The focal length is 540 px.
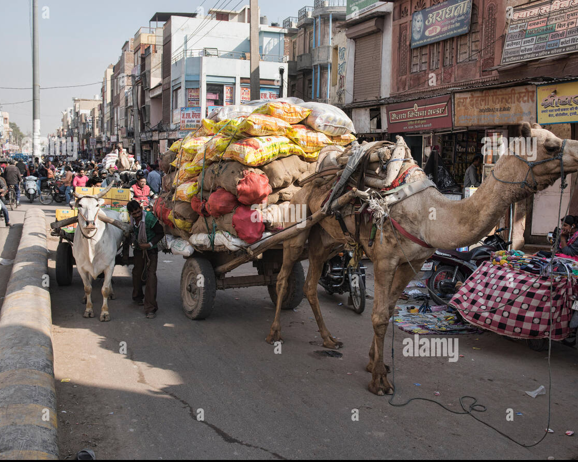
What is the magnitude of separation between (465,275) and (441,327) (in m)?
1.56

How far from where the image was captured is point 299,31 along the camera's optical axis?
41586 mm

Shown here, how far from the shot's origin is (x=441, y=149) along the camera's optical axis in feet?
56.2

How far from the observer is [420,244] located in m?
5.43

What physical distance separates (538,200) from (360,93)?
33.5ft

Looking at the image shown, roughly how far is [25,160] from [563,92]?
58923 millimetres

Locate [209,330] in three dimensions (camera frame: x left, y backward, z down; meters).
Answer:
(1.15, -7.73, 1.44)

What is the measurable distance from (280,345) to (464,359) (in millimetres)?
2361

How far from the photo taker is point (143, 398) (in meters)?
5.43

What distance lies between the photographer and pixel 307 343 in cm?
732

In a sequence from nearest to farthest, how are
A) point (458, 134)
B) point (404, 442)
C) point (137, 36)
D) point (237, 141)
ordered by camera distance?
point (404, 442)
point (237, 141)
point (458, 134)
point (137, 36)

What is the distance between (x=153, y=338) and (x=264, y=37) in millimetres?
36570

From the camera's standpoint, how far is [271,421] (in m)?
4.97

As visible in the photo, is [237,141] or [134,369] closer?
[134,369]

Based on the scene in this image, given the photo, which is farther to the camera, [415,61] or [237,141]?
[415,61]

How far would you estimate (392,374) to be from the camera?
20.3 ft

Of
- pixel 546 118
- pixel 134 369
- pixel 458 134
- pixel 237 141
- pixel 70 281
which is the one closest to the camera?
pixel 134 369

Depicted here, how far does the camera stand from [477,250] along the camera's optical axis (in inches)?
355

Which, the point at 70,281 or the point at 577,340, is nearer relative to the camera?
the point at 577,340

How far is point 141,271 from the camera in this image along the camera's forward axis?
9.01m

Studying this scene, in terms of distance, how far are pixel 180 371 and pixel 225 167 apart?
2.79 m

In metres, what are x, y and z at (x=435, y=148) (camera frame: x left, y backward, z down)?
(-4.13, -15.31, -2.32)

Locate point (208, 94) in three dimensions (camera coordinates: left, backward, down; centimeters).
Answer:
(553, -3672, -930)
